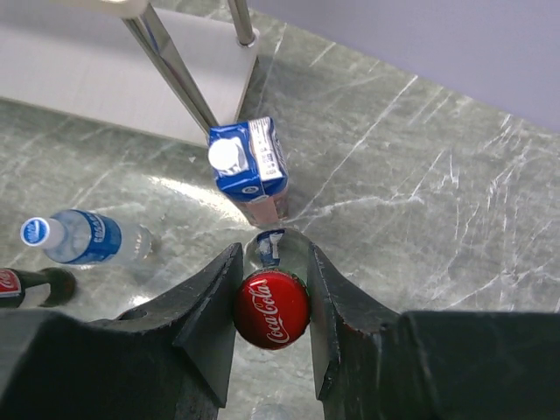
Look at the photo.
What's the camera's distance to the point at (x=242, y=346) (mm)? 66 mm.
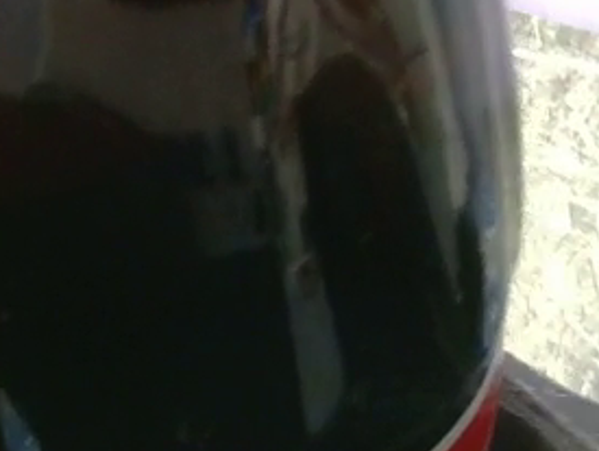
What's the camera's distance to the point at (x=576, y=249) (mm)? 438 mm.
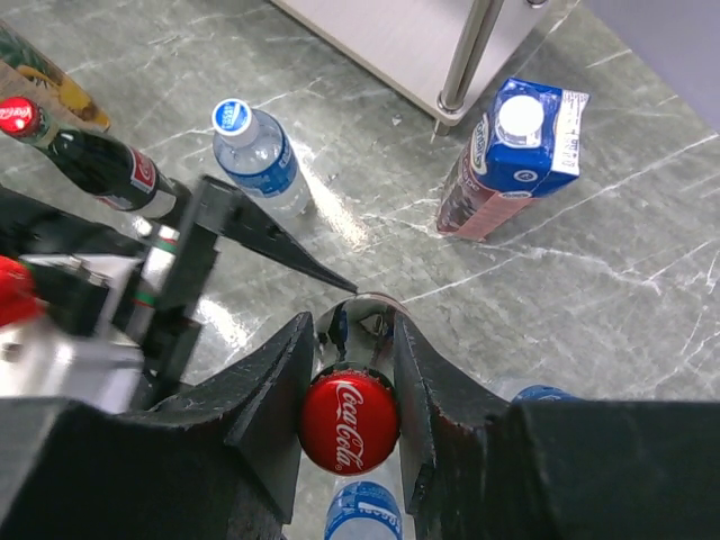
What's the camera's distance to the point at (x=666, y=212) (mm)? 531 mm.
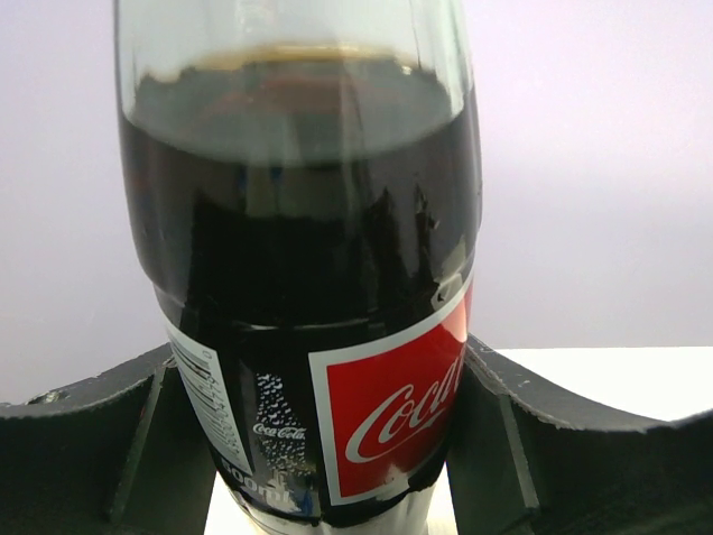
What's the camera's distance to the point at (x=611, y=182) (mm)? 365 mm.
